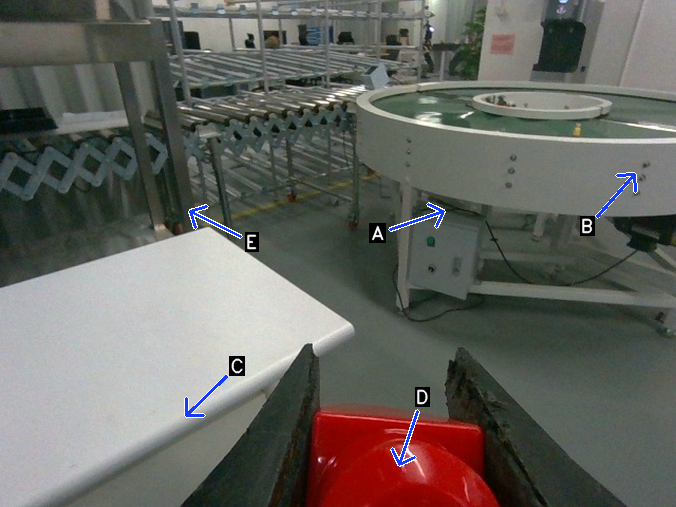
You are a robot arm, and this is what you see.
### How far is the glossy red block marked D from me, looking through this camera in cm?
around 6.4 cm

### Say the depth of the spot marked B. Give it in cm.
around 128.6 cm

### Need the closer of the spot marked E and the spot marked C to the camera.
the spot marked C

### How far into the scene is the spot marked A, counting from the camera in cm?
around 170.4 cm

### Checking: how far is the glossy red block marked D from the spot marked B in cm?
around 154.0 cm

